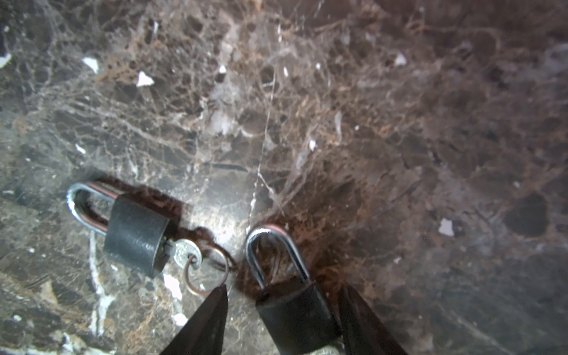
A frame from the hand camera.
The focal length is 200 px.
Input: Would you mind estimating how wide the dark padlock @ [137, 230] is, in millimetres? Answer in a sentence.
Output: Edge to edge, the dark padlock @ [137, 230] spans 29 millimetres.
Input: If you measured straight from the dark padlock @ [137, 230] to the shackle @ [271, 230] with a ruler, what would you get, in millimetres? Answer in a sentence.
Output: The dark padlock @ [137, 230] and the shackle @ [271, 230] sit about 62 millimetres from each other.
